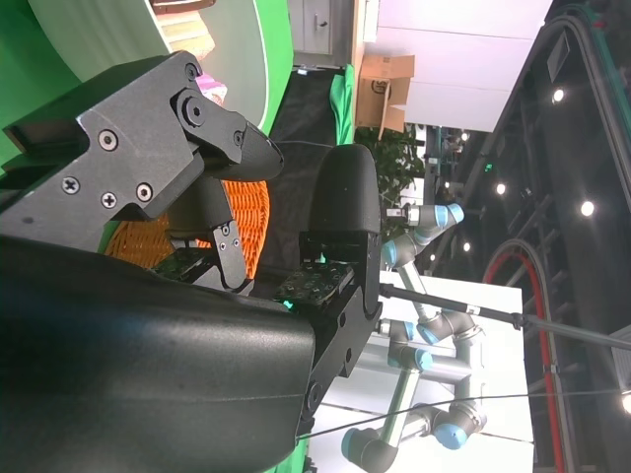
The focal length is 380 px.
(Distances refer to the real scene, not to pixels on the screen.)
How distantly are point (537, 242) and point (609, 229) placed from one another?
1741 mm

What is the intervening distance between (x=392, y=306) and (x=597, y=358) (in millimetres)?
2796

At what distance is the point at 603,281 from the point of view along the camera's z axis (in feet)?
12.330

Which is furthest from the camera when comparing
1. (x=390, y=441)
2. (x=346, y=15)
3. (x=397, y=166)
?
(x=397, y=166)

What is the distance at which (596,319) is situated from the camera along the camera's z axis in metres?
3.818

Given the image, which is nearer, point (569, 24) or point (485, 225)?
point (569, 24)

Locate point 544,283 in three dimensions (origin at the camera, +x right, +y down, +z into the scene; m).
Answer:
(2.893, 0.618, 4.898)

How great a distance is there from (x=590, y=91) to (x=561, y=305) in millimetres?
2536

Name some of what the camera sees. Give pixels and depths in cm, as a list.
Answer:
- potted plant (399, 163): 508.3 cm
- cardboard box (386, 83): 247.4 cm

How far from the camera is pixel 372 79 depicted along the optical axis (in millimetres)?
2470

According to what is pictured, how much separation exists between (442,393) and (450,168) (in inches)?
195.01

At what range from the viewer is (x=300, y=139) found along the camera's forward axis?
1.206m

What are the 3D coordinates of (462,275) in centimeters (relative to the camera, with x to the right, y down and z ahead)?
(242.0, 68.0, 649.0)

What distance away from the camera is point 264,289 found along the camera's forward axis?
3.128ft

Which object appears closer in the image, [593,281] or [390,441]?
[390,441]

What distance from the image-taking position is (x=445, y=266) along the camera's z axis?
6562mm

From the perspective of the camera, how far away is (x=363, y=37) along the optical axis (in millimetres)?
2390

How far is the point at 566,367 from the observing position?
167.46 inches
